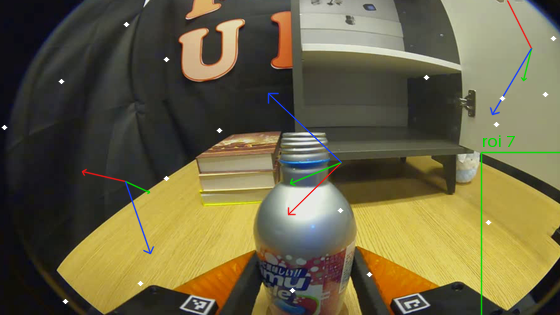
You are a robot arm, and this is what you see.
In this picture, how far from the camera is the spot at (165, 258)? 0.265 m
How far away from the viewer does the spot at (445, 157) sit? 0.344 m
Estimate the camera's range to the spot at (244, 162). 0.447 m
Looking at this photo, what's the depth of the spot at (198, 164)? 0.449 m
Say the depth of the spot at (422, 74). 0.392 m
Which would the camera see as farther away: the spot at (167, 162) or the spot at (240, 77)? The spot at (167, 162)
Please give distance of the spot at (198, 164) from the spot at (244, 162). 0.114 m
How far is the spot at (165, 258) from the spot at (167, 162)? 0.776 m
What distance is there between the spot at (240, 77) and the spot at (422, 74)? 0.678 m
